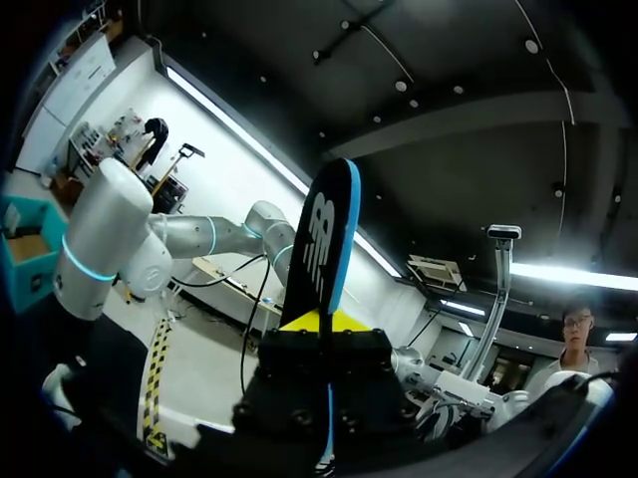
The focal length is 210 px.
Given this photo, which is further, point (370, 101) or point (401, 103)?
point (370, 101)

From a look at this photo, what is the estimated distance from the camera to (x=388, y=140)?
2.12 meters

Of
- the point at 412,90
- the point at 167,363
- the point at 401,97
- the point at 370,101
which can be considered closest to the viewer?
the point at 167,363

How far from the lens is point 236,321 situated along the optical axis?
3.03m

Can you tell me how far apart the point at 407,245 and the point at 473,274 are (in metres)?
1.67

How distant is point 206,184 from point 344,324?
3164mm

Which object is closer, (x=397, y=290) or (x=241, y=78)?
(x=241, y=78)

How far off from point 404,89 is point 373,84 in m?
0.39

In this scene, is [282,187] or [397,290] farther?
[397,290]

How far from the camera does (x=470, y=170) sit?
1.99m

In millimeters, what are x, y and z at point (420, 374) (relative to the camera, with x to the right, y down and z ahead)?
(278, 405, 458)

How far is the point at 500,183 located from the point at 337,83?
2.31 metres

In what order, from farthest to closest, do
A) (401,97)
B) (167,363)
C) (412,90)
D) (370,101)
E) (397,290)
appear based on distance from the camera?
(397,290)
(370,101)
(401,97)
(412,90)
(167,363)

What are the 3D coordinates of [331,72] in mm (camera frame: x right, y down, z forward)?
(92, -1908, 1926)

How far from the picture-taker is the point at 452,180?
232.0 cm

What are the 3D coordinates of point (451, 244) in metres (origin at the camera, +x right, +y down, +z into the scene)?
(2.378, 0.186, 3.409)

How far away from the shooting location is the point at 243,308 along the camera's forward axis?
10.049ft

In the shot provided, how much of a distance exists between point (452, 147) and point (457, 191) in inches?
28.19

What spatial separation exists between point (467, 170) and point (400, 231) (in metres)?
2.21

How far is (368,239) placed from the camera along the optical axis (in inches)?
147.94

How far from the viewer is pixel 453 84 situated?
123.0 cm

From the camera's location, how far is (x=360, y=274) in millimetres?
4217

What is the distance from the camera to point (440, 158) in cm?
217.4
